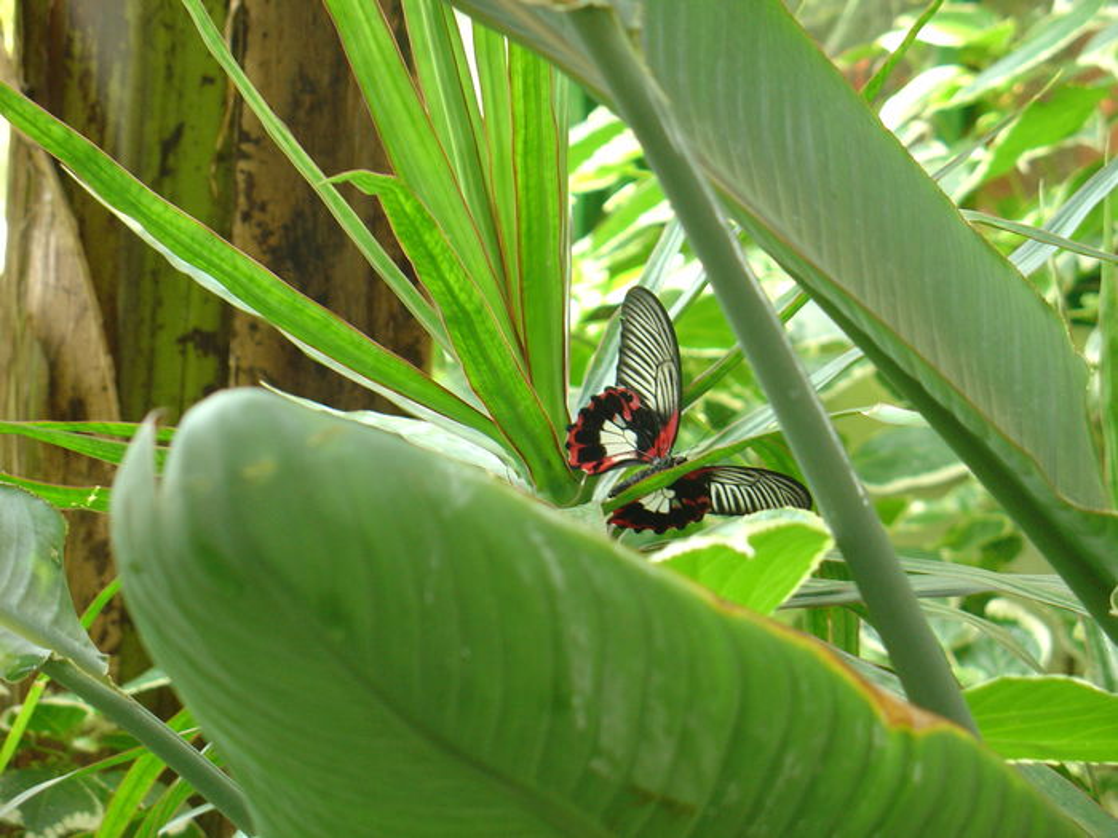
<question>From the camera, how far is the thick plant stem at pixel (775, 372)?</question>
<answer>Approximately 54.5 centimetres.</answer>
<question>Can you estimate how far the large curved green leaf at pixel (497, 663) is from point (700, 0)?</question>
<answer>Approximately 28.0 centimetres.</answer>
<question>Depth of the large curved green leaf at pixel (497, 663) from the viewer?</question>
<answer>Approximately 41.8 centimetres.</answer>
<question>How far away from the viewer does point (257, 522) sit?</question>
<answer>Approximately 38.4 centimetres.</answer>
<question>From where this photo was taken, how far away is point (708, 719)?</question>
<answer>Approximately 43.5 centimetres.</answer>
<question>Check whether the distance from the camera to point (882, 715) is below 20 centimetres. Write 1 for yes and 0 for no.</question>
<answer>0</answer>
